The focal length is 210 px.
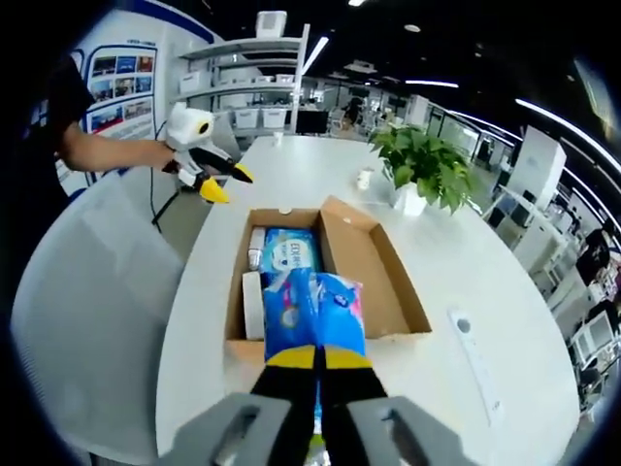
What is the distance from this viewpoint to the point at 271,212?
429mm

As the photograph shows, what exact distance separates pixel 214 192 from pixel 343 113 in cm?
541.1

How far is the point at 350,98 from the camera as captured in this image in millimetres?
4827

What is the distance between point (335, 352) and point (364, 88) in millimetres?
6743

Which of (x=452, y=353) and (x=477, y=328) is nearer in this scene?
(x=452, y=353)

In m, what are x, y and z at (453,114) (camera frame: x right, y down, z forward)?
(3.954, -4.015, 4.064)

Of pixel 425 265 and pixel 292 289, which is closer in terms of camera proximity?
pixel 292 289

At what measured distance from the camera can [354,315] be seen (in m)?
0.138

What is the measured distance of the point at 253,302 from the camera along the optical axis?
27.4cm

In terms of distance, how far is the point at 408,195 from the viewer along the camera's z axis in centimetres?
62.6

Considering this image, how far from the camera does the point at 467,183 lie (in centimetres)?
48.1

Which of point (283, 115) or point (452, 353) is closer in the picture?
point (452, 353)

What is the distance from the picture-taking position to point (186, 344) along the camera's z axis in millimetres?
263

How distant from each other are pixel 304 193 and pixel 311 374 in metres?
0.649

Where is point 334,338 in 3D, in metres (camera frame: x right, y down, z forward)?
(0.009, 0.056, 0.121)

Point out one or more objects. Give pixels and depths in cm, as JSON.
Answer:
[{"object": "blue pack", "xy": [316, 311], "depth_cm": 12.7}]

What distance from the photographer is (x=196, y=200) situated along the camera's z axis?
2.026 m

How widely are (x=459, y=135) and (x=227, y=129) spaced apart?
19.300 feet
